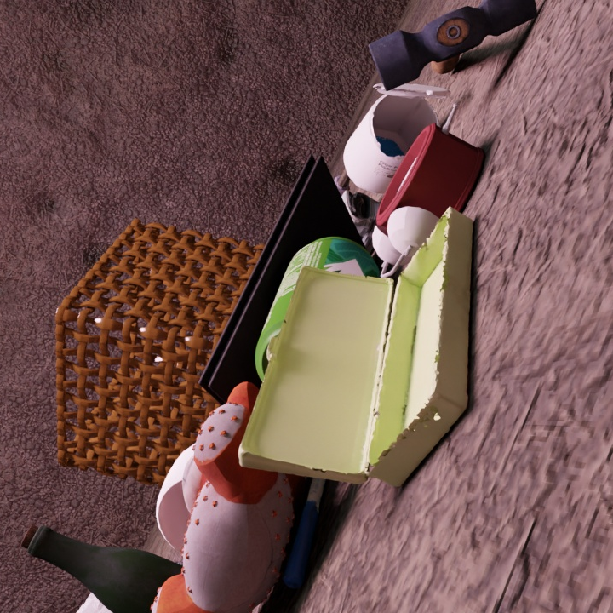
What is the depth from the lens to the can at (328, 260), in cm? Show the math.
Edge pixels: (255, 365), (375, 261)
Actual size across the line of sight ≈ 12.6 cm
Apparent size = √((375 − 255)² + (365 − 261)²) = 159 px
Focal length ≈ 780 px
Depth = focal length × actual size / apparent size = 780 × 12.6 / 159 = 61.8 cm
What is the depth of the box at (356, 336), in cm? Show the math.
Edge pixels: (471, 220), (242, 465)
Actual size across the line of sight ≈ 19.2 cm
Apparent size = √((471 − 242)² + (465 − 220)²) = 335 px
Depth = focal length × actual size / apparent size = 780 × 19.2 / 335 = 44.7 cm
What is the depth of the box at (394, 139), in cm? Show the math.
Edge pixels: (416, 84), (363, 193)
Actual size across the line of sight ≈ 11.9 cm
Apparent size = √((416 − 363)² + (193 − 84)²) = 121 px
Depth = focal length × actual size / apparent size = 780 × 11.9 / 121 = 76.7 cm
